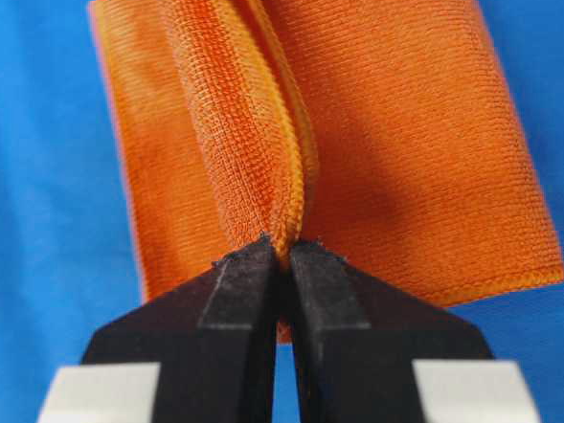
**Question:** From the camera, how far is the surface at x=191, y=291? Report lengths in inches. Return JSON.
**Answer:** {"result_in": 4.4}

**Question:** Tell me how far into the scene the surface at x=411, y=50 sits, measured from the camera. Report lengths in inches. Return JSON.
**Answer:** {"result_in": 7.8}

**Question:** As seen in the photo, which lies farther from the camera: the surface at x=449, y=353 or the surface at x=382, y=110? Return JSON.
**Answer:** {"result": "surface at x=382, y=110"}

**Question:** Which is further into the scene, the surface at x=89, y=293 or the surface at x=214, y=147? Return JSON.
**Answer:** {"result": "surface at x=89, y=293"}

